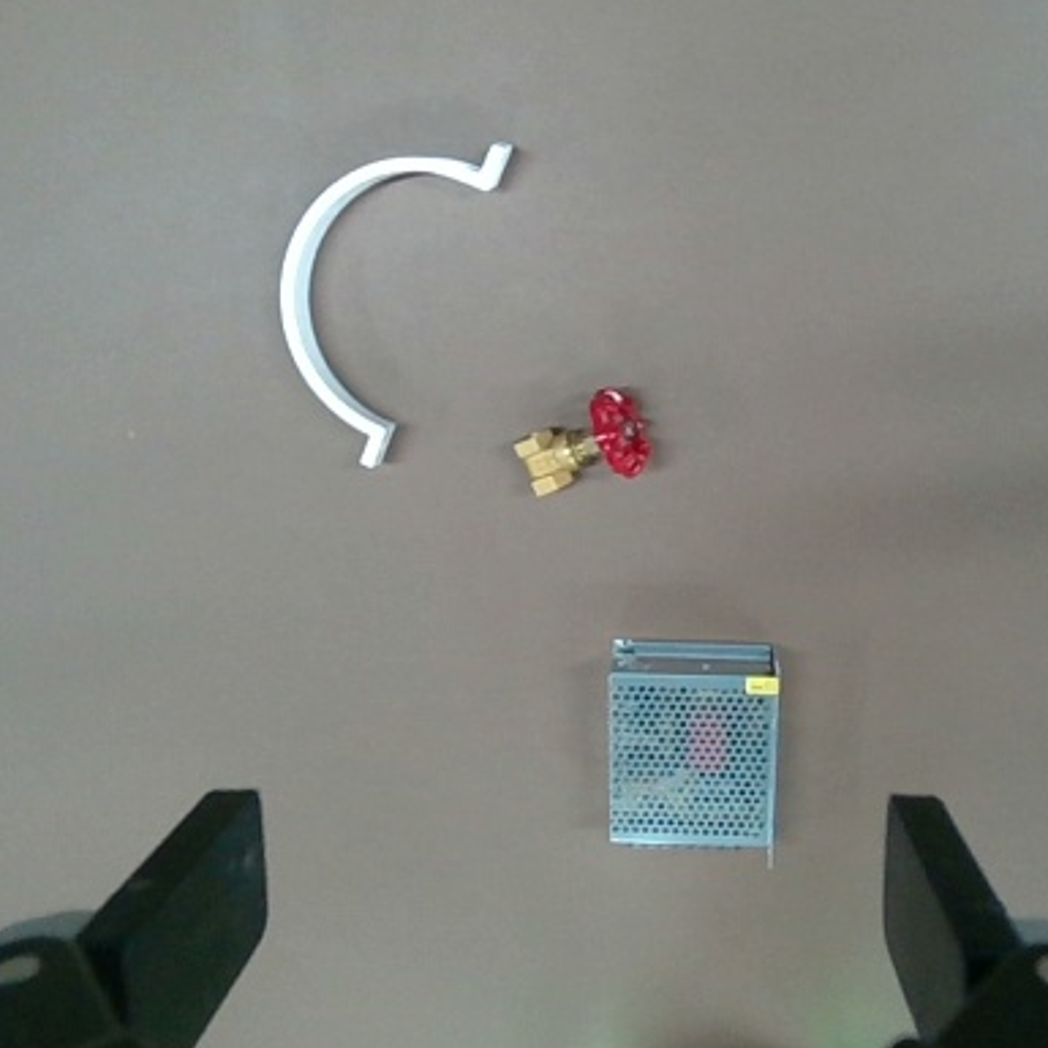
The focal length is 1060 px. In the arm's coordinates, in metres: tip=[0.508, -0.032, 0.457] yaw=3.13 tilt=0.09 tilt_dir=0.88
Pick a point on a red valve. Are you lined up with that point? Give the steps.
Red valve: at (616, 417)
Spot straight below the gripper: (667, 437)
Offset right in the image ~ -0.026 m
Offset up in the image ~ 0.017 m
Image right, in the arm's axes = (cos(yaw), sin(yaw)) = (cos(3.13), sin(3.13)) = (-1.000, 0.012)
Image up, in the arm's axes = (-sin(yaw), cos(yaw)) = (-0.012, -1.000)
Move = offset right * image right + offset up * image up = -0.026 * (-1.000, 0.012) + 0.017 * (-0.012, -1.000) = (0.026, -0.017) m
Goal = tip + move = (0.508, -0.032) + (0.026, -0.017) = (0.534, -0.049) m
Length of the move = sqrt(0.026**2 + (-0.017)**2) = 0.031 m
Lined up (within 0.02 m)? 0.031 >= 0.02, so no
